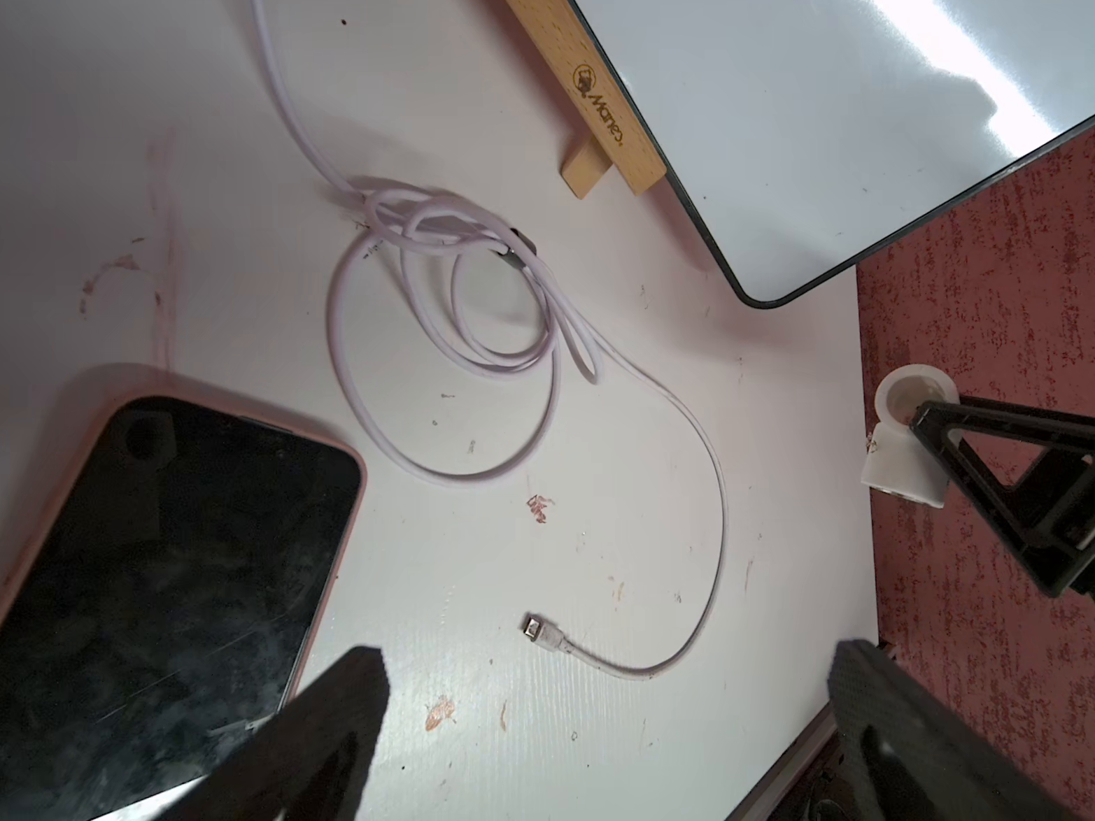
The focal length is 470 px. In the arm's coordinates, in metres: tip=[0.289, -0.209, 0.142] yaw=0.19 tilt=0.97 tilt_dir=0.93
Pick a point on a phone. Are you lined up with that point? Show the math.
Phone: at (145, 653)
Going straight down, the gripper lands at: (362, 565)
Gap right in the image ≈ -0.061 m
Gap up in the image ≈ -0.013 m
Image right, in the arm's axes = (cos(yaw), sin(yaw)) = (cos(0.19), sin(0.19)) = (0.982, 0.189)
Image up, in the arm's axes = (-sin(yaw), cos(yaw)) = (-0.189, 0.982)
Move = gap right * image right + gap up * image up = -0.061 * (0.982, 0.189) + (-0.013) * (-0.189, 0.982) = (-0.057, -0.024) m
New position = tip + move = (0.289, -0.209) + (-0.057, -0.024) = (0.232, -0.233) m
Distance to move = sqrt((-0.057)^2 + (-0.024)^2) = 0.062 m
Lined up (within 0.02 m)? 0.062 >= 0.02, so no
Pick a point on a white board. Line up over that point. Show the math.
White board: at (835, 105)
Going straight down, the gripper lands at: (362, 565)
Gap right in the image ≈ 0.170 m
Gap up in the image ≈ 0.208 m
Image right, in the arm's axes = (cos(yaw), sin(yaw)) = (cos(0.19), sin(0.19)) = (0.982, 0.189)
Image up, in the arm's axes = (-sin(yaw), cos(yaw)) = (-0.189, 0.982)
Move = gap right * image right + gap up * image up = 0.170 * (0.982, 0.189) + 0.208 * (-0.189, 0.982) = (0.128, 0.236) m
New position = tip + move = (0.289, -0.209) + (0.128, 0.236) = (0.417, 0.027) m
Distance to move = sqrt(0.128^2 + 0.236^2) = 0.268 m
Already lined up (within 0.02 m)? 0.268 >= 0.02, so no
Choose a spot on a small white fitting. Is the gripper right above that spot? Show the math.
Small white fitting: at (901, 469)
Going straight down, the gripper lands at: (362, 565)
Gap right in the image ≈ 0.194 m
Gap up in the image ≈ 0.033 m
Image right, in the arm's axes = (cos(yaw), sin(yaw)) = (cos(0.19), sin(0.19)) = (0.982, 0.189)
Image up, in the arm's axes = (-sin(yaw), cos(yaw)) = (-0.189, 0.982)
Move = gap right * image right + gap up * image up = 0.194 * (0.982, 0.189) + 0.033 * (-0.189, 0.982) = (0.184, 0.069) m
New position = tip + move = (0.289, -0.209) + (0.184, 0.069) = (0.473, -0.140) m
Distance to move = sqrt(0.184^2 + 0.069^2) = 0.197 m
Lined up (within 0.02 m)? 0.197 >= 0.02, so no
